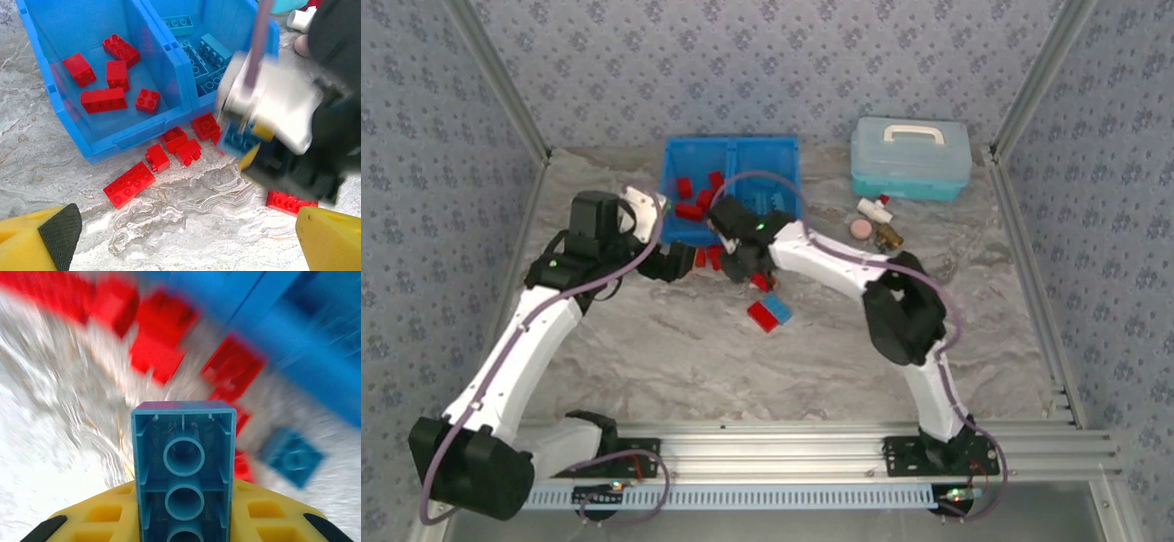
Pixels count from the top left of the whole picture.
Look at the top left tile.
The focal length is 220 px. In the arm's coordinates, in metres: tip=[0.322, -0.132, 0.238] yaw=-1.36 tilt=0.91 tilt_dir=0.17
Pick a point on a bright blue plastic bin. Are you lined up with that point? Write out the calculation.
Bright blue plastic bin: pixel (132, 138)
Going straight down, the gripper lands at: (178, 237)
Offset right in the picture ≈ -0.064 m
Offset up in the picture ≈ 0.118 m
Picture right, in the arm's axes = (cos(yaw), sin(yaw)) = (cos(-1.36), sin(-1.36)) = (0.209, -0.978)
Picture up, in the arm's axes = (-sin(yaw), cos(yaw)) = (0.978, 0.209)
Move = offset right · picture right + offset up · picture up = -0.064 · (0.209, -0.978) + 0.118 · (0.978, 0.209) = (0.102, 0.087) m
Target = tip + move = (0.322, -0.132) + (0.102, 0.087) = (0.424, -0.045) m
Distance to move = √(0.102² + 0.087²) = 0.134 m
Lined up (within 0.02 m)? 0.134 ≥ 0.02, so no
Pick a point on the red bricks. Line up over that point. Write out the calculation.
Red bricks: pixel (128, 184)
Going straight down, the gripper lands at: (178, 237)
Offset right in the picture ≈ -0.067 m
Offset up in the picture ≈ 0.062 m
Picture right, in the arm's axes = (cos(yaw), sin(yaw)) = (cos(-1.36), sin(-1.36)) = (0.209, -0.978)
Picture up, in the arm's axes = (-sin(yaw), cos(yaw)) = (0.978, 0.209)
Move = offset right · picture right + offset up · picture up = -0.067 · (0.209, -0.978) + 0.062 · (0.978, 0.209) = (0.047, 0.078) m
Target = tip + move = (0.322, -0.132) + (0.047, 0.078) = (0.369, -0.054) m
Distance to move = √(0.047² + 0.078²) = 0.091 m
Already lined up (within 0.02 m)? 0.091 ≥ 0.02, so no
